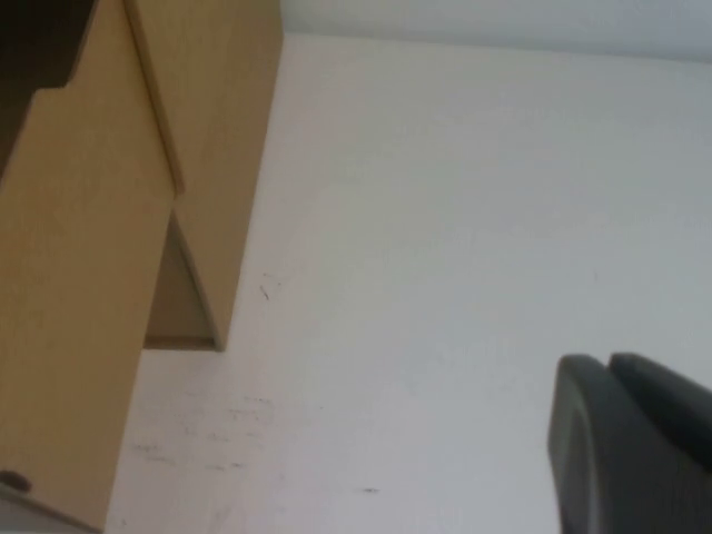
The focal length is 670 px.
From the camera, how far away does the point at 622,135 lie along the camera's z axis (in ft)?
1.827

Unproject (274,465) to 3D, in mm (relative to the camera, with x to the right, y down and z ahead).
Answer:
(-43, 113, 399)

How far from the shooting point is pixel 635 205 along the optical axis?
1.670 feet

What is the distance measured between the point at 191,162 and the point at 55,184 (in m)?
0.135

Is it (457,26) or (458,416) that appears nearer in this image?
(458,416)

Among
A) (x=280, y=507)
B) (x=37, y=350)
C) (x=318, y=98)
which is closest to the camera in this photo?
(x=37, y=350)

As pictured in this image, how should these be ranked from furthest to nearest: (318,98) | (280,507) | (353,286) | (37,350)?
(318,98) > (353,286) > (280,507) > (37,350)

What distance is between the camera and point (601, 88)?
595mm

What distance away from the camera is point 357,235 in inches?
19.96

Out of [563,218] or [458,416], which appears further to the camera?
[563,218]

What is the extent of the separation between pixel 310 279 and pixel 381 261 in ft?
0.173

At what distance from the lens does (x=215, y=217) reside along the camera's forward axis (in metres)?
0.416

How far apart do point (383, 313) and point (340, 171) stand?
145 millimetres

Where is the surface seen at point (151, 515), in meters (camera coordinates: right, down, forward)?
(-0.111, 0.137, 0.385)

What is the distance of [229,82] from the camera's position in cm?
43.8

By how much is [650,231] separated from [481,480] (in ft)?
0.761

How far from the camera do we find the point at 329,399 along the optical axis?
0.423m

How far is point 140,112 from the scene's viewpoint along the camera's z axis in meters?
0.283

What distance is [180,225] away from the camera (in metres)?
0.350

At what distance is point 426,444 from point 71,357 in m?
0.233

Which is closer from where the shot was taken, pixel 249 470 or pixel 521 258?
pixel 249 470

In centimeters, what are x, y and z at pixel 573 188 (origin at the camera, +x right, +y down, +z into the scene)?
(17.5, -6.7, 52.3)

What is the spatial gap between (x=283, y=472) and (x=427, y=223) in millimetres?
217
